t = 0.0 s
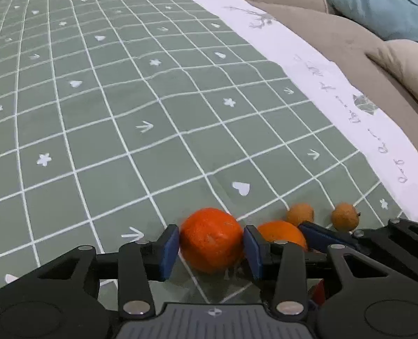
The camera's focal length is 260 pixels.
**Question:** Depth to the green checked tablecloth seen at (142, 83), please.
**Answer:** It's 10.6 in away.

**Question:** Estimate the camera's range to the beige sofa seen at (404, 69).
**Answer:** Roughly 16.4 in.

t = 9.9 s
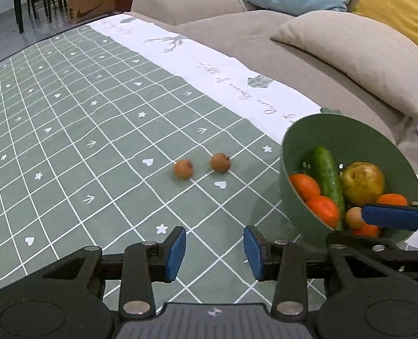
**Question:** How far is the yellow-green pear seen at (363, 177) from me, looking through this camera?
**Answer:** It's roughly 11.0 in from the lens.

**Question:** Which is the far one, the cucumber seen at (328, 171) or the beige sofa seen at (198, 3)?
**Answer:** The beige sofa is further away.

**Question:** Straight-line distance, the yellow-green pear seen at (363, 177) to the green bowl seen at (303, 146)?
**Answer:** Around 3.5 in, point to point.

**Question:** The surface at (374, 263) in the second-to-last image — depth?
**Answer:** I'd say 3.0 in.

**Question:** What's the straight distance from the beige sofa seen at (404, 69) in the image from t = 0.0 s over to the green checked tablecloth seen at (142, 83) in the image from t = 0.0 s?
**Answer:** It comes to 21.0 in.

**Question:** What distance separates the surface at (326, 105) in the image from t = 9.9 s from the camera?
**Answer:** The surface at (326, 105) in the image from t = 9.9 s sits about 18.5 in away.

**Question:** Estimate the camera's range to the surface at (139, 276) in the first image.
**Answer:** Looks like 3.0 in.

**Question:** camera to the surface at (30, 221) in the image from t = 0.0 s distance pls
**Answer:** Approximately 6.3 in.

